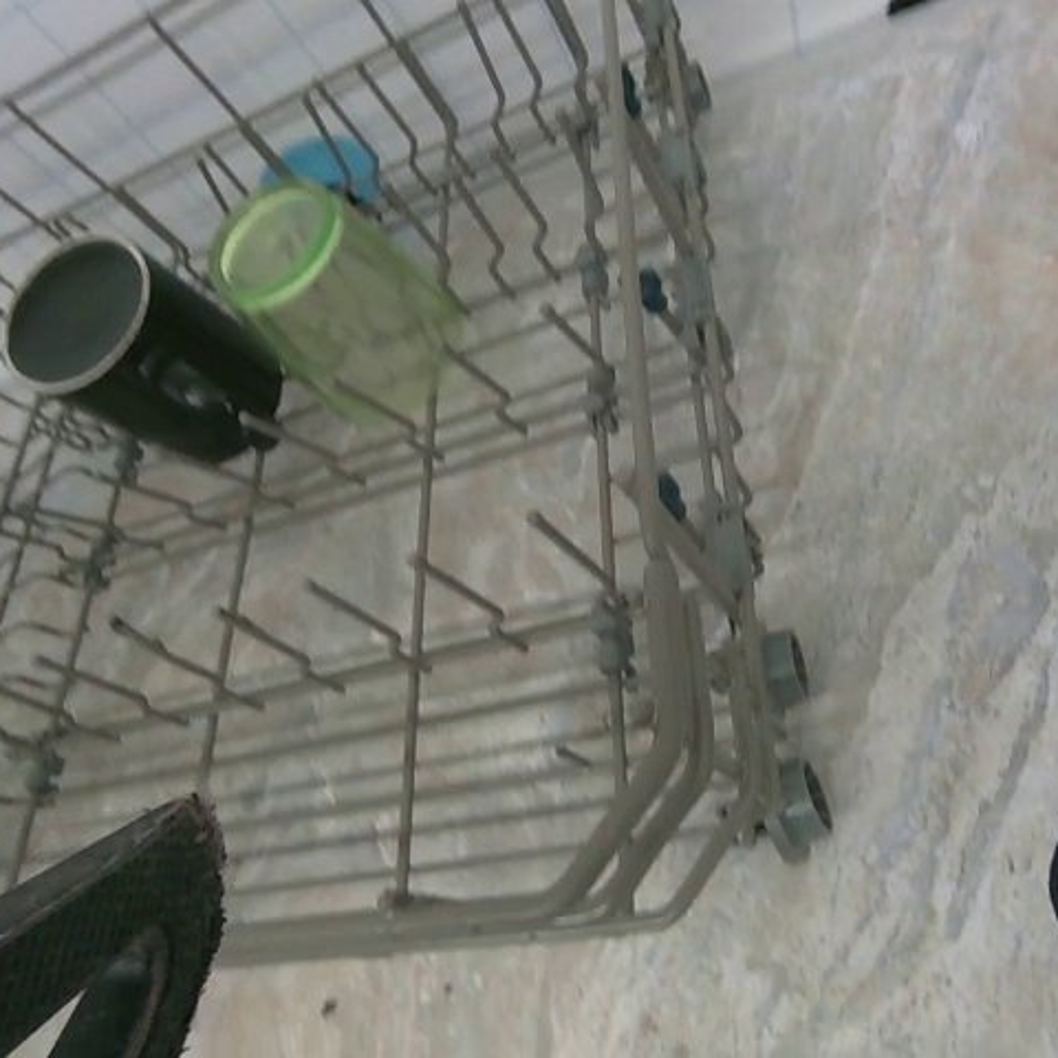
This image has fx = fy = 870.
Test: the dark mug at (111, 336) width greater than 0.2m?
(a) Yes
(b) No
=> b
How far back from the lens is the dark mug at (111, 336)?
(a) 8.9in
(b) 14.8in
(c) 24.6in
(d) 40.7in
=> b
